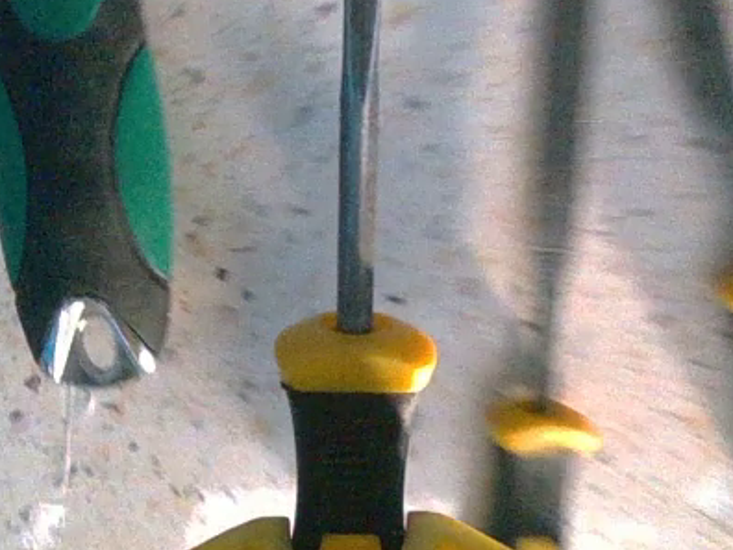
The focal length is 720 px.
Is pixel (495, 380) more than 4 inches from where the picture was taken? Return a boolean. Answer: true
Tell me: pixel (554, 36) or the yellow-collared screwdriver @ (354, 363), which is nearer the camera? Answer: Measured from the camera, the closer of pixel (554, 36) and the yellow-collared screwdriver @ (354, 363) is the yellow-collared screwdriver @ (354, 363).
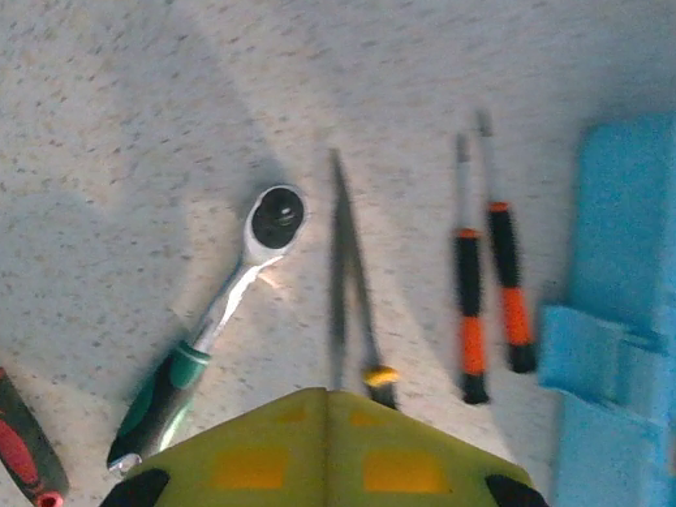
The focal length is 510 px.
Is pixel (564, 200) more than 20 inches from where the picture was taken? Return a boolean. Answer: false
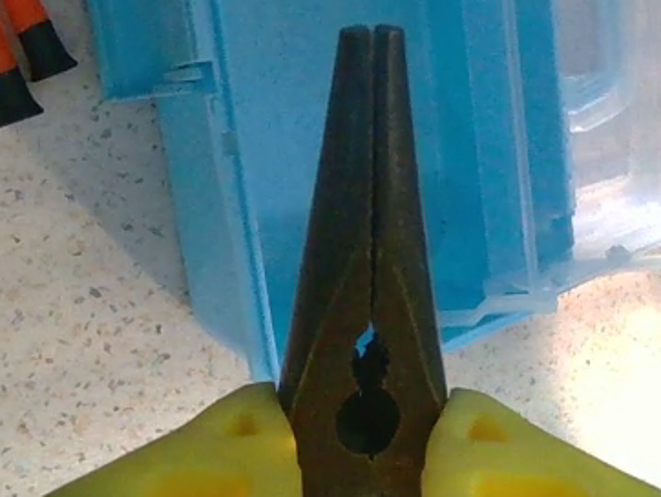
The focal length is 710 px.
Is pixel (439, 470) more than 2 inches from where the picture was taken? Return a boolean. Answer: true
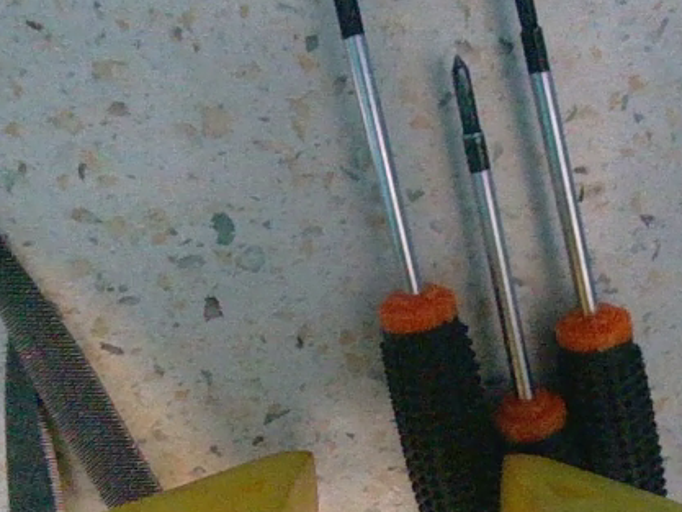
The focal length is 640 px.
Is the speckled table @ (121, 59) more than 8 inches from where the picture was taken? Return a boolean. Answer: false
